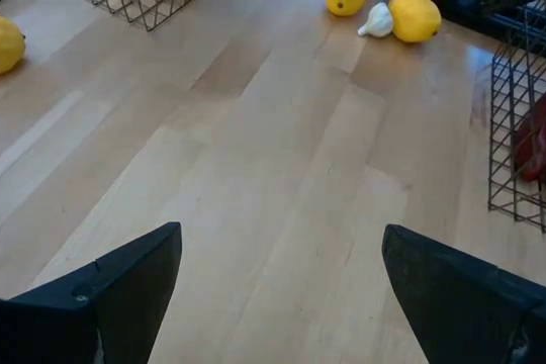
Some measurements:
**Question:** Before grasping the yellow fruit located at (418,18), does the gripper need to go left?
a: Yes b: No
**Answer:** b: No

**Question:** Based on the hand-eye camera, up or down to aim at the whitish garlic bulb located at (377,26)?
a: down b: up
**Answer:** b: up

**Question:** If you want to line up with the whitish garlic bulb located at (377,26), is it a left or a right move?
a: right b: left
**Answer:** a: right

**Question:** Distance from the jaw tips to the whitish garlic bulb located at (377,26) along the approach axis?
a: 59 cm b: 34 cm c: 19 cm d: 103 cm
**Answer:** b: 34 cm

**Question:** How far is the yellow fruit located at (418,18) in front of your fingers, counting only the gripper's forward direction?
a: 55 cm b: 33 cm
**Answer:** b: 33 cm

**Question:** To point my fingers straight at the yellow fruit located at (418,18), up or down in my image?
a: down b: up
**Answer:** b: up

